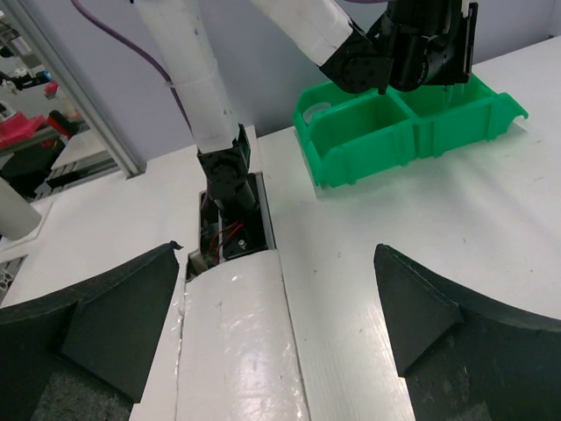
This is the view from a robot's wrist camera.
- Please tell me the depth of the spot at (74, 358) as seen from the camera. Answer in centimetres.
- 7.9cm
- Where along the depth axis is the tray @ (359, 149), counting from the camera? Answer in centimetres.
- 52.6cm
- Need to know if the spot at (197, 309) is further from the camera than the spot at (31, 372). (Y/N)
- Y
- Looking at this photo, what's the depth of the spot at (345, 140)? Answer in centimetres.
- 63.8cm
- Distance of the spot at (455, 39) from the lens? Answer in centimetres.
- 43.6cm
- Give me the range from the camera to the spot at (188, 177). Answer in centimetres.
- 73.2cm
